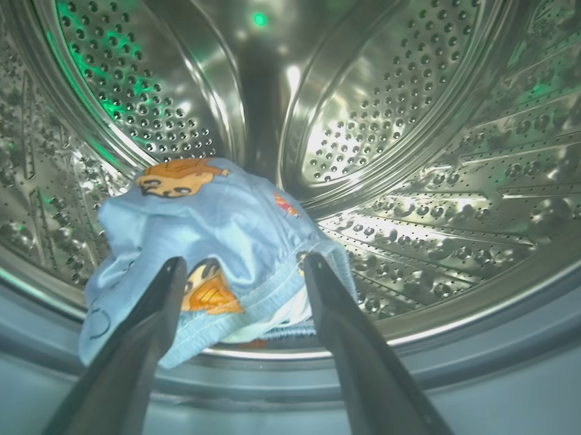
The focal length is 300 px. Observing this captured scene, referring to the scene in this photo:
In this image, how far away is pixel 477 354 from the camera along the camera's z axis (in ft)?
0.500

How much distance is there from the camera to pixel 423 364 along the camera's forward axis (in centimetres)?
16.6

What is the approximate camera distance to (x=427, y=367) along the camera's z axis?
0.163m

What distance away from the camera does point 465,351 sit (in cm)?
15.7

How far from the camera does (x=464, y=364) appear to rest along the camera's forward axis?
15.3cm
